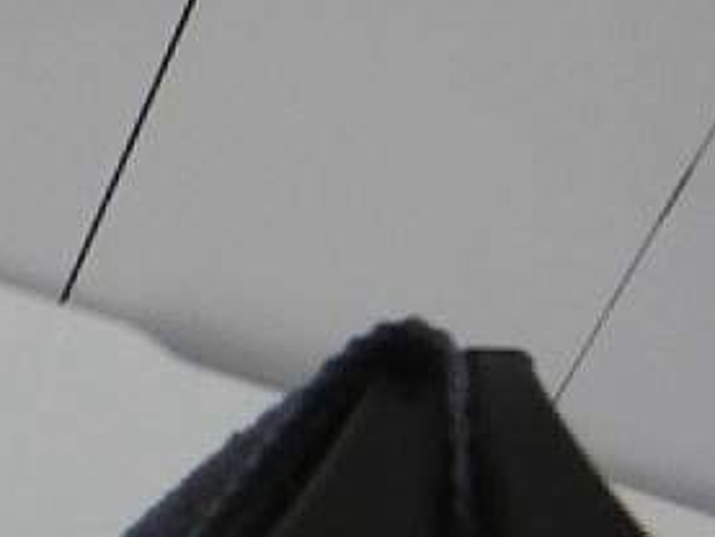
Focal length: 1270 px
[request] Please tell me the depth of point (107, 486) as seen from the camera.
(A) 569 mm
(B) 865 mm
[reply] (B) 865 mm
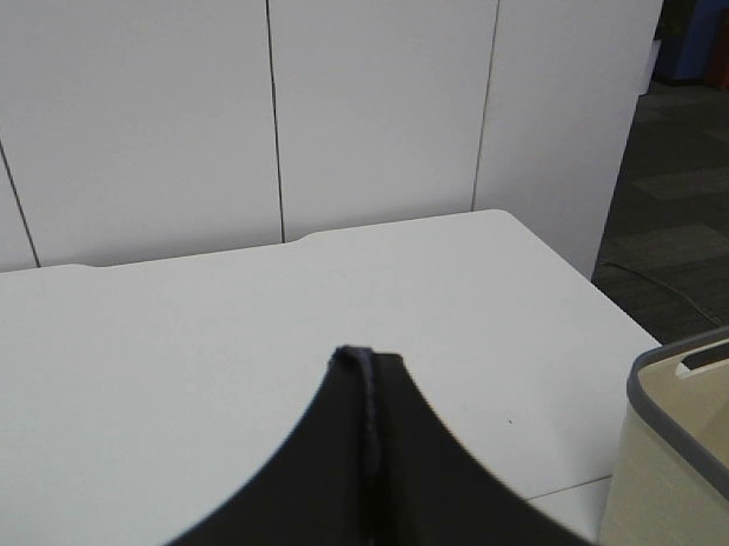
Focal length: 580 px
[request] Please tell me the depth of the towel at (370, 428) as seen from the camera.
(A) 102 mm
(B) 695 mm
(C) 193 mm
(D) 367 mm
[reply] (A) 102 mm
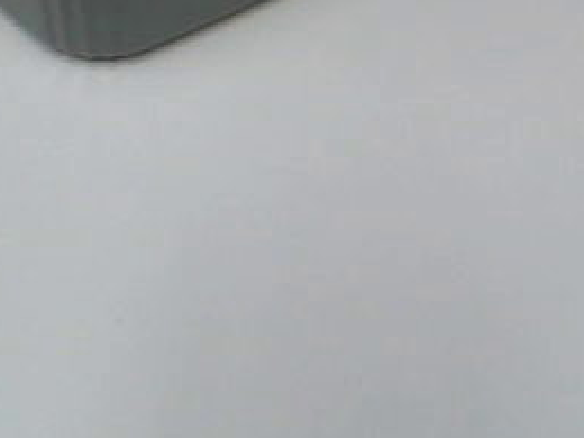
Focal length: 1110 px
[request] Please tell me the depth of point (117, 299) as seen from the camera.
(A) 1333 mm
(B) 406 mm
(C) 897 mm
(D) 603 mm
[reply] (B) 406 mm
